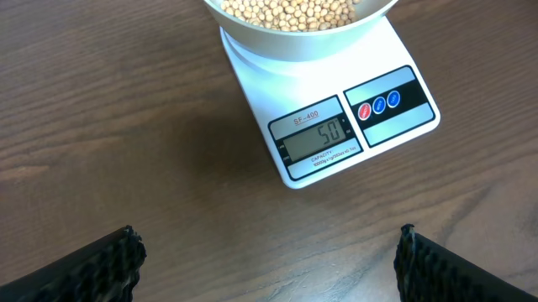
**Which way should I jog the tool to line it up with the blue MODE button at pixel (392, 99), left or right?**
right

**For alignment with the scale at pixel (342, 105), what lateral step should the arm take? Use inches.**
right: 2.5 in

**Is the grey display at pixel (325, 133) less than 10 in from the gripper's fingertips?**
yes

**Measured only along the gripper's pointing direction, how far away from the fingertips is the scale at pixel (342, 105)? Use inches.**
6.3 in

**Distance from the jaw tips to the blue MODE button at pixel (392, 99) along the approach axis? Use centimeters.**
16.5 cm

